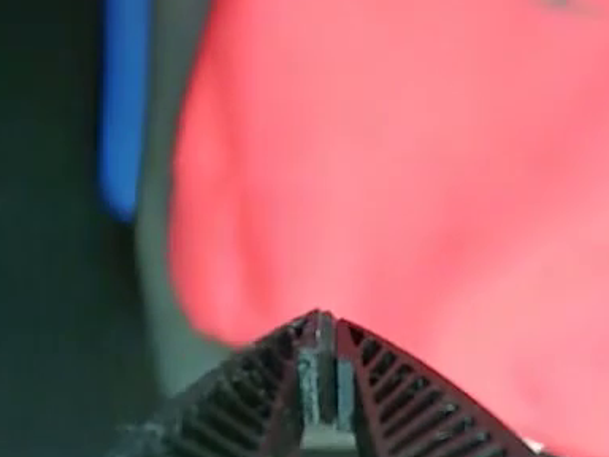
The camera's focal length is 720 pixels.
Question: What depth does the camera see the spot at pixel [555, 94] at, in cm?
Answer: Close to 20.3 cm.

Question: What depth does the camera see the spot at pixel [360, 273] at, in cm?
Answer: Close to 19.9 cm.

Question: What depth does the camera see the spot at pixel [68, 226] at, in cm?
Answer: Close to 21.8 cm.

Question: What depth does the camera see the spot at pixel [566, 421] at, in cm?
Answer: Close to 21.3 cm.

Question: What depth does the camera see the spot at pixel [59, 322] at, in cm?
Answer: Close to 22.4 cm.

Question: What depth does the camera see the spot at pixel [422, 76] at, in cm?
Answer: Close to 19.7 cm.

